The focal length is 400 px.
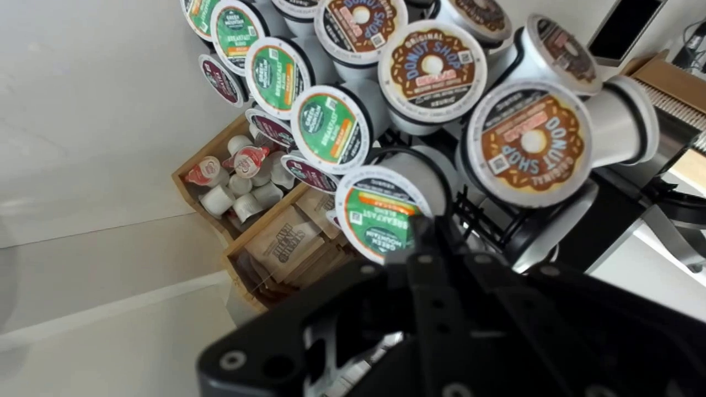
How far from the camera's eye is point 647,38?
105.3cm

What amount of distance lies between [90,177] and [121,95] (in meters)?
0.10

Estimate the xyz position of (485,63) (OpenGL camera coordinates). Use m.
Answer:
(0.059, 0.063, -0.185)

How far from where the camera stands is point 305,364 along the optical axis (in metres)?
0.09

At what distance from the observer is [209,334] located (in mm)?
416

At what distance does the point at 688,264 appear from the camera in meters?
0.71

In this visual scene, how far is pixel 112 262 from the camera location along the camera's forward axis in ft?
1.39

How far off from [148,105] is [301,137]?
0.24 m

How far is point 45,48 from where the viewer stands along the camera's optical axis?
0.31 meters

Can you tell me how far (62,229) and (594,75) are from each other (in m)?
0.48

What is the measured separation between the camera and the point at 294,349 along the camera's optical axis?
3.48 inches

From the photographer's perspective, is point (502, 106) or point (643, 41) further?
point (643, 41)

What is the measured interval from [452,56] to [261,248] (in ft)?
0.89

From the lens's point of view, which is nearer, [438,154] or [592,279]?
[592,279]

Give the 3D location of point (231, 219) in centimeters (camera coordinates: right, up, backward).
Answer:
(-14.8, -2.4, -48.0)

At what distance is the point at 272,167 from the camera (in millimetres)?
465

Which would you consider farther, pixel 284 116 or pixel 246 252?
pixel 246 252

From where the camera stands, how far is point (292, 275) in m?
0.39

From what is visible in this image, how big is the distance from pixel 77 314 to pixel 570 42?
44.1 cm

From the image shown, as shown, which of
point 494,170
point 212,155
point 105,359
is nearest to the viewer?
point 494,170

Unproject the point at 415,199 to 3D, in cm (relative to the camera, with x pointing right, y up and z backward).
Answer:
(2.4, 0.0, -16.5)

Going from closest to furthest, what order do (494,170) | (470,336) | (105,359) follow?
(470,336)
(494,170)
(105,359)

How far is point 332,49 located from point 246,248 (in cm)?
24.0
